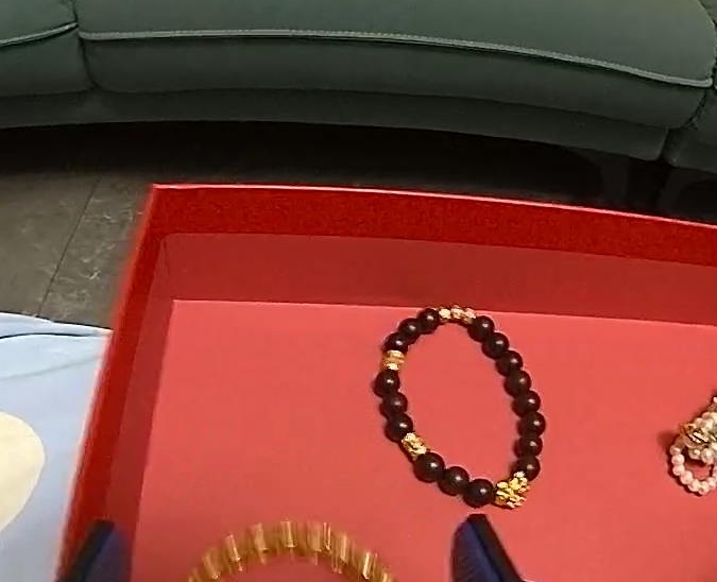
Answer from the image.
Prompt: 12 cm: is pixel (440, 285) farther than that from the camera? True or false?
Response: true

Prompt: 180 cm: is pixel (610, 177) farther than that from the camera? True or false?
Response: false

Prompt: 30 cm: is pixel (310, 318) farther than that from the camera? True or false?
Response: false

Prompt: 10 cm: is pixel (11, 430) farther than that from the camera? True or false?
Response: true

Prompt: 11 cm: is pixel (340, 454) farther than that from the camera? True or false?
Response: true

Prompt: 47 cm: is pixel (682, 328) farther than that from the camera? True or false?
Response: false

